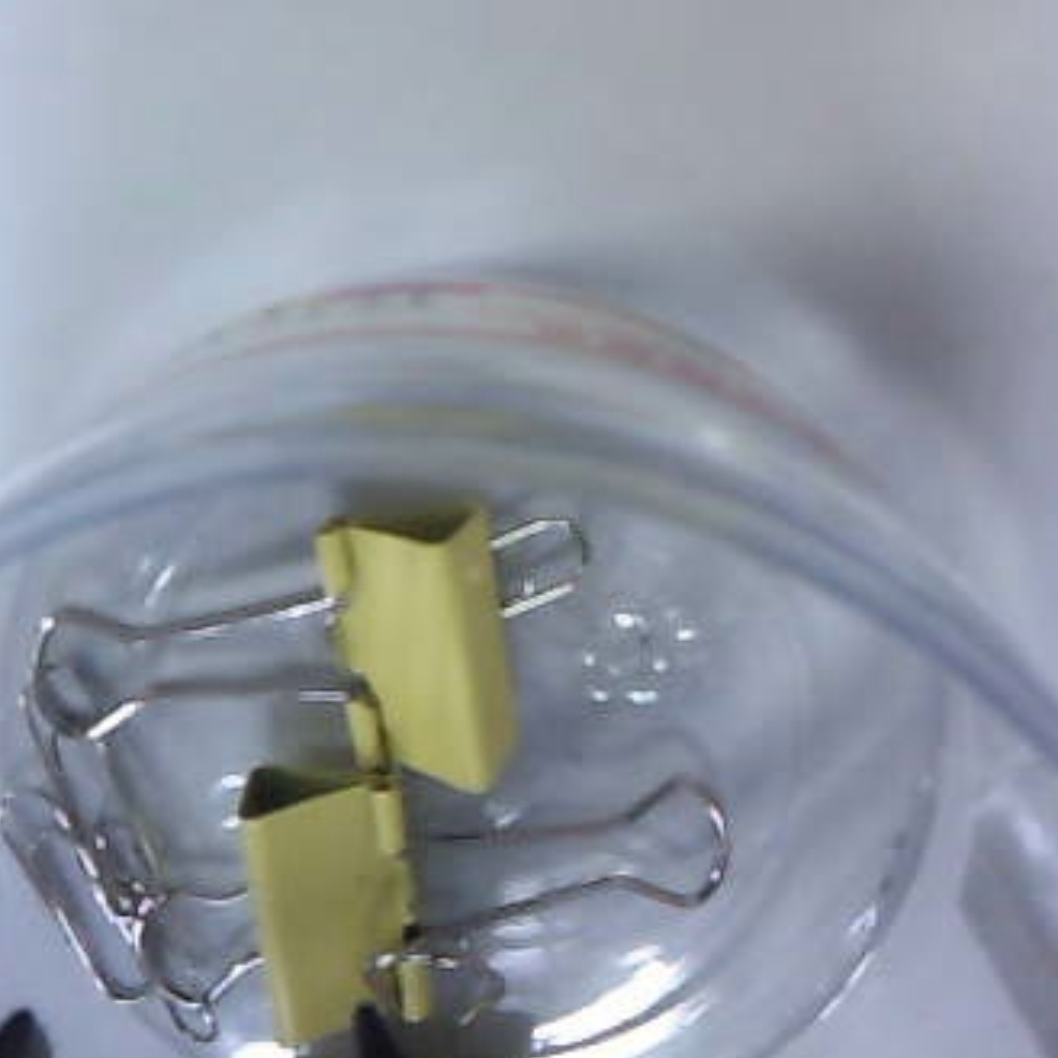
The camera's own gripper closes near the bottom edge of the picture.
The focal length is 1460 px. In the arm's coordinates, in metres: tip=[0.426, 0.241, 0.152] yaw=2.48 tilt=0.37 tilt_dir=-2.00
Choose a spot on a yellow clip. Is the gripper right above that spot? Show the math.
Yellow clip: at (413, 583)
Spot straight below the gripper: (318, 704)
Error right in the picture ≈ 0.010 m
Error up in the picture ≈ 0.017 m
Picture right, in the arm's axes = (cos(yaw), sin(yaw)) = (cos(2.48), sin(2.48)) = (-0.789, 0.614)
Picture up, in the arm's axes = (-sin(yaw), cos(yaw)) = (-0.614, -0.789)
Move = error right × picture right + error up × picture up = 0.010 × (-0.789, 0.614) + 0.017 × (-0.614, -0.789) = (-0.018, -0.007) m
Target = tip + move = (0.426, 0.241) + (-0.018, -0.007) = (0.408, 0.234) m
Distance to move = √((-0.018)² + (-0.007)²) = 0.019 m
Lined up (within 0.02 m)? 0.019 < 0.02, so yes
